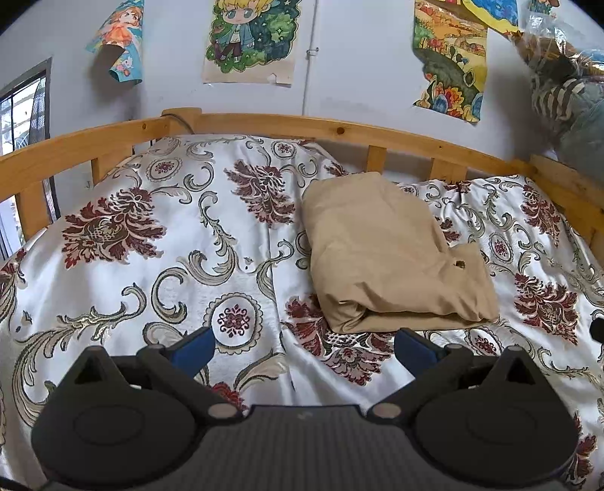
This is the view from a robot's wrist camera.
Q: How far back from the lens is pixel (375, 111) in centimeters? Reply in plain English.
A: About 69.7 cm from the camera.
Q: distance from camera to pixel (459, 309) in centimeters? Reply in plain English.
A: About 29.8 cm.
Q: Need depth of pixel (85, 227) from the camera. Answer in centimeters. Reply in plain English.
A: About 27.9 cm from the camera.
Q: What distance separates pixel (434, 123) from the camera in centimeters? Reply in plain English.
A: I'd estimate 70.1 cm.
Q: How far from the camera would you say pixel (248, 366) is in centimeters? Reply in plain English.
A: I'd estimate 24.1 cm.
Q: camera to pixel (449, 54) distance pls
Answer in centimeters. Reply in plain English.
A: That's 58.1 cm.
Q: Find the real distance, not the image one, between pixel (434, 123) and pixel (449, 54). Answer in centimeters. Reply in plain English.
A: Around 24.3 cm, point to point.
